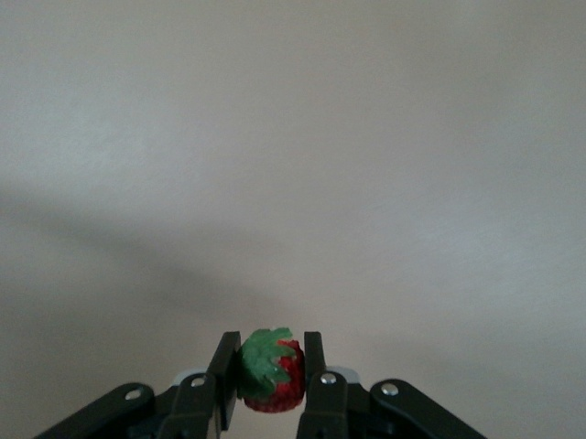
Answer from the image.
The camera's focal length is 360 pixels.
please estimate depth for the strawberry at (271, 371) About 12.5 cm.
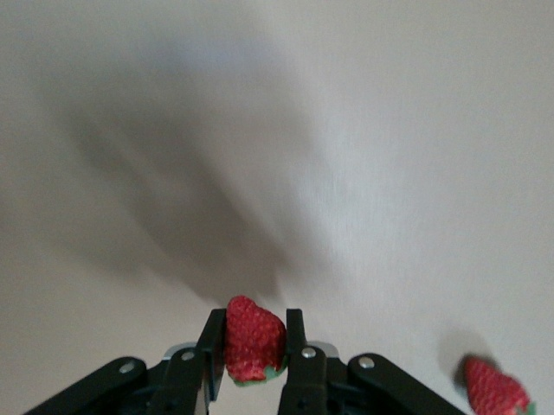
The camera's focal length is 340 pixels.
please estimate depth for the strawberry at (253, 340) About 13.2 cm.
